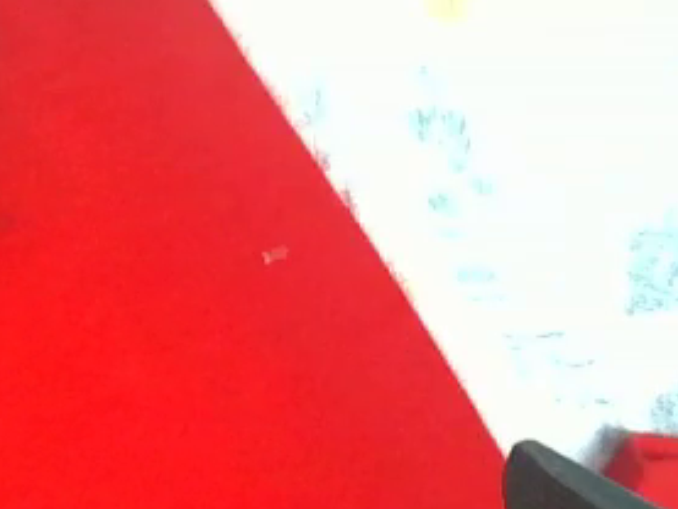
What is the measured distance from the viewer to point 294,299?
1.088ft

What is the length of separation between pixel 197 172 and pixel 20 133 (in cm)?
5.6

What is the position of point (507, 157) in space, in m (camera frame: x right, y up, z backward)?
(0.061, 0.035, -0.364)

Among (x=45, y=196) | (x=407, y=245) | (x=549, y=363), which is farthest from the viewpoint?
(x=549, y=363)

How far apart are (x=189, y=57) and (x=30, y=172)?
5.8cm

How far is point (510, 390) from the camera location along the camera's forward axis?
0.404 metres

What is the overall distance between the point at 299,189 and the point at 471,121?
71 mm

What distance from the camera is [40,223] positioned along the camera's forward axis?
0.902ft

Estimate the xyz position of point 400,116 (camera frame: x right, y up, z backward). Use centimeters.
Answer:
(2.0, 4.6, -33.3)

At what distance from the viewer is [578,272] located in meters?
0.403

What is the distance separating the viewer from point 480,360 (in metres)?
0.390

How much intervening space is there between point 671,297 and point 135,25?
0.904 ft

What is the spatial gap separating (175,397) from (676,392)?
0.849ft

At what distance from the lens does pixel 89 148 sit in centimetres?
27.7

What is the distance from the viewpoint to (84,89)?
0.271 m

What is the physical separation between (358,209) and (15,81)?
12.5 centimetres

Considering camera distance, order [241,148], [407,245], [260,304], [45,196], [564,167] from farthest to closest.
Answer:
[564,167], [407,245], [260,304], [241,148], [45,196]

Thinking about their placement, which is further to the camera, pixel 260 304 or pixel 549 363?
pixel 549 363

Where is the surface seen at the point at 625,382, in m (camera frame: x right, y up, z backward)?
(0.127, -0.058, -0.442)

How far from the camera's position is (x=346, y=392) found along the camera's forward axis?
356 mm

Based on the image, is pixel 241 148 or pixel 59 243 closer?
pixel 59 243

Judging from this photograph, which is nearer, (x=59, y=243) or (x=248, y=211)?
(x=59, y=243)

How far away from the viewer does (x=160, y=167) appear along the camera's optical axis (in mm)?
291
